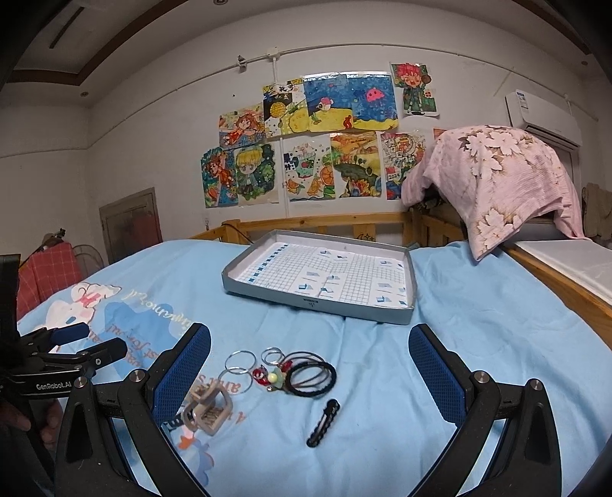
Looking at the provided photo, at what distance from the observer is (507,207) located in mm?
377

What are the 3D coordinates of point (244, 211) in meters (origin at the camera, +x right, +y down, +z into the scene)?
(-0.378, -0.273, 1.356)

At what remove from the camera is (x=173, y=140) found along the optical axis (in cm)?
128.6

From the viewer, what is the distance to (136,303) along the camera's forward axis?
0.343 meters

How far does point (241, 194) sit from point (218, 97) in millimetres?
684

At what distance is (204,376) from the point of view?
25.8cm

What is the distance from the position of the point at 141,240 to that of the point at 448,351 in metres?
2.082

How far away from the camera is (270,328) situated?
35.9 centimetres

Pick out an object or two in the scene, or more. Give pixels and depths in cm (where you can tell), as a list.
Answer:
- pink floral cloth (505, 184)
- black metal hair clip (323, 423): 18.7 cm
- red-and-green beaded charm (270, 377): 24.2 cm
- wooden bed rail (306, 224): 127.2 cm

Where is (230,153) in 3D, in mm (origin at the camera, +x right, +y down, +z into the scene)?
(-465, -626, 1261)

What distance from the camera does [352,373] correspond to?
24.5 centimetres

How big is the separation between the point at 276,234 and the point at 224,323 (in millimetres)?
312

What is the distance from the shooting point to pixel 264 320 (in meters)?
0.376

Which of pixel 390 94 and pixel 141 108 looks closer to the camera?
pixel 390 94

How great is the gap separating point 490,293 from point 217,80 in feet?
5.618

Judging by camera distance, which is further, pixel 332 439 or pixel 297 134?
pixel 297 134

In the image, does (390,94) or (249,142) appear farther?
(249,142)

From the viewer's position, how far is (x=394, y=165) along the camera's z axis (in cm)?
113.7
